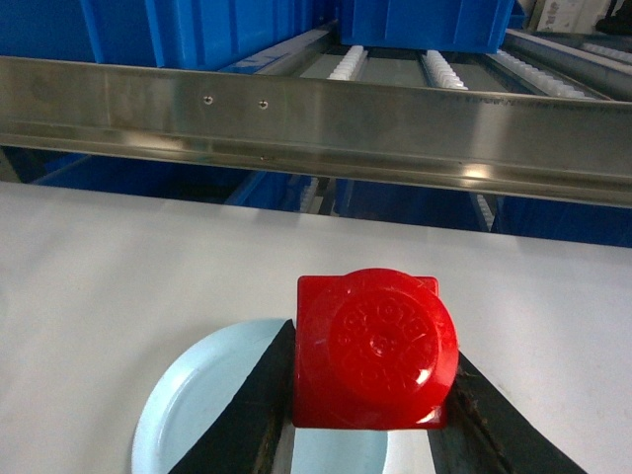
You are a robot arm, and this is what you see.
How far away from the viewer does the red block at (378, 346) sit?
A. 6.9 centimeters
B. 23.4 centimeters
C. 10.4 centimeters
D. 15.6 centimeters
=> A
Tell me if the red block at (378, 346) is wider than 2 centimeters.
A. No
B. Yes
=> B
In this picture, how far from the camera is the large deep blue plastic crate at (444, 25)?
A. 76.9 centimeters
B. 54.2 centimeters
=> A
